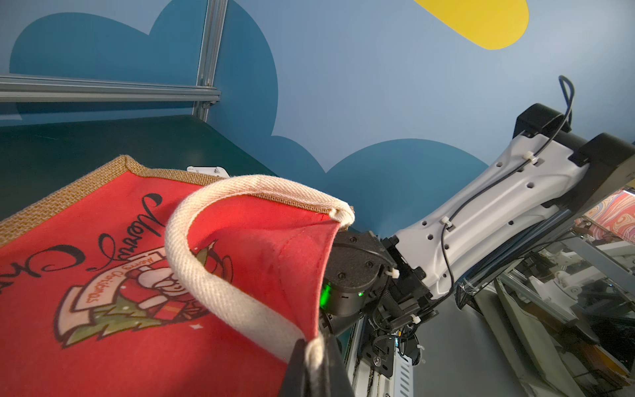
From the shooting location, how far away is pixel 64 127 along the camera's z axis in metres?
0.43

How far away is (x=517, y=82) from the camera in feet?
1.49

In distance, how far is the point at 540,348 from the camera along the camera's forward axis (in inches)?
24.11

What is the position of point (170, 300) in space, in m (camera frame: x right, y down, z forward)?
(-0.103, 0.058, 0.160)

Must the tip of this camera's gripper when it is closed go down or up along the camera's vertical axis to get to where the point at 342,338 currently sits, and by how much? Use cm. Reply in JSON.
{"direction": "down", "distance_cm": 16.1}

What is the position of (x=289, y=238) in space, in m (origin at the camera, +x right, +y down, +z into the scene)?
(-0.015, 0.014, 0.139)

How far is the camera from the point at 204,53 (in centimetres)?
62.8

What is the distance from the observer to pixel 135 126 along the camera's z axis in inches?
20.95

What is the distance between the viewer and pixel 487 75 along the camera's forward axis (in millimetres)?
466

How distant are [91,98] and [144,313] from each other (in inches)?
20.34

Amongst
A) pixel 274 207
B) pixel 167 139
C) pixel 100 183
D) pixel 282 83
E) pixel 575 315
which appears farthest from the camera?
pixel 575 315

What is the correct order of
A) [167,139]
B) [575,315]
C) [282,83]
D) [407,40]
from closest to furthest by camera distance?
[407,40] < [167,139] < [282,83] < [575,315]

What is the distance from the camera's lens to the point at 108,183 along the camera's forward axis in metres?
0.24

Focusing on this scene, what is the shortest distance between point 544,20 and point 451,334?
63.7cm

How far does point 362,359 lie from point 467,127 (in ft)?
1.69

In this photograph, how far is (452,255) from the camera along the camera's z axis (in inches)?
10.35

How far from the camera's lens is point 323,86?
0.58 meters

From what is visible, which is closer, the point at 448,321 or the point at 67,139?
the point at 67,139

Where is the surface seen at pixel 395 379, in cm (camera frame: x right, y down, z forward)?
(14.4, 27.1, 39.0)

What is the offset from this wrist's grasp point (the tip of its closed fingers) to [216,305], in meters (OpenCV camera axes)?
(-0.049, -0.008, 0.016)

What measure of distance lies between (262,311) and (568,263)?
1.39 meters

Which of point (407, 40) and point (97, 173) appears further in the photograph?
point (407, 40)

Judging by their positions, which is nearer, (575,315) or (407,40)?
(407,40)

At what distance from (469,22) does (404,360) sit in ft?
2.10

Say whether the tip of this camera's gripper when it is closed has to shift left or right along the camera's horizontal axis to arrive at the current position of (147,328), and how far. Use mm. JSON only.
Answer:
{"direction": "left", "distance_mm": 108}

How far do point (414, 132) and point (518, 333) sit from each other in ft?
1.91

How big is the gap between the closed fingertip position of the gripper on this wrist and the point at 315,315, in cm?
1.0
